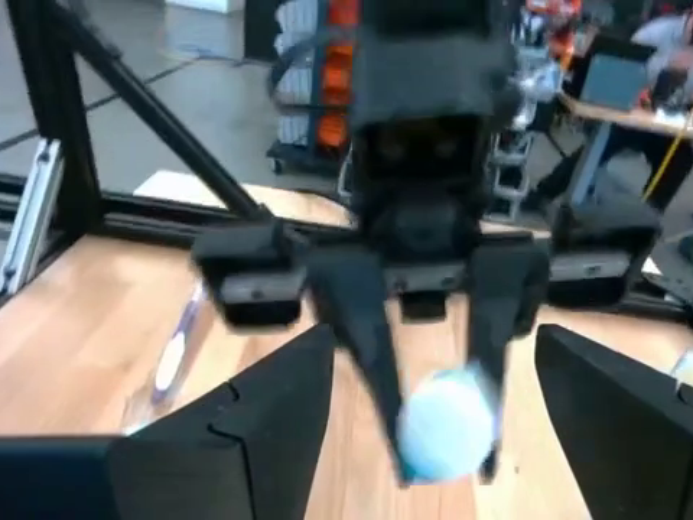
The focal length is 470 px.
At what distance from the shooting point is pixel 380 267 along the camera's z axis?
0.169m

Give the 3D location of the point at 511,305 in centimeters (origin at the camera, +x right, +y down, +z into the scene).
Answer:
(5.9, 1.6, 16.0)

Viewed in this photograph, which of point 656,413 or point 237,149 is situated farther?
point 237,149

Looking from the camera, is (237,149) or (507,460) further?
(237,149)

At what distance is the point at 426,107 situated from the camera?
0.146 metres

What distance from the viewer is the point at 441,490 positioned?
33.0 cm

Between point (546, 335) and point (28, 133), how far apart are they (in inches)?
121.91

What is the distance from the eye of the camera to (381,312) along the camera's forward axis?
165 mm

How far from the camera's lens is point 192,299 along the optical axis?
1.525 feet

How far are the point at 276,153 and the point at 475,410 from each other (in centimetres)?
272.3

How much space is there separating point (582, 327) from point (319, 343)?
49.7 centimetres

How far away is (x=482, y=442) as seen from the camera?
0.105m

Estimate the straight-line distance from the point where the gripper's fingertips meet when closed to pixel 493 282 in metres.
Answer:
0.065

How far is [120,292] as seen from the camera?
475mm

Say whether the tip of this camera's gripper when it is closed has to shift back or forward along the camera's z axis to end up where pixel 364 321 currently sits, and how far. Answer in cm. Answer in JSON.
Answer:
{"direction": "forward", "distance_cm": 5.7}

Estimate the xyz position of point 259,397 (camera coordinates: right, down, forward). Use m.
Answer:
(-0.013, 0.020, 0.069)

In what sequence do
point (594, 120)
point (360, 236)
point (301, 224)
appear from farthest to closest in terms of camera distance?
point (594, 120)
point (301, 224)
point (360, 236)

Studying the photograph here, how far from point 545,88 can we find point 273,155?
4.950 ft

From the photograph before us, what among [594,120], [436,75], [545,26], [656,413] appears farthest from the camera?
[594,120]

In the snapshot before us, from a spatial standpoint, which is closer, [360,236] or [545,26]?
[360,236]

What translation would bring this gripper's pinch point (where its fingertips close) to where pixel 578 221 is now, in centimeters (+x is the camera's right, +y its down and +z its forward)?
(6.8, -3.4, 6.3)

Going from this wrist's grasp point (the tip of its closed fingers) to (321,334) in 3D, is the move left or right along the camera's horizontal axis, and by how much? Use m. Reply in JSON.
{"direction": "left", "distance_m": 0.026}

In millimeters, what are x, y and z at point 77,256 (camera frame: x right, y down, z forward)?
(-282, -4, 515)

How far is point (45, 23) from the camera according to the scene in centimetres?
43.1

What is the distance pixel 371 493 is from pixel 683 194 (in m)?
3.533

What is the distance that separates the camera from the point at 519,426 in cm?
38.3

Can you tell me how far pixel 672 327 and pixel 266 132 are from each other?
283.9cm
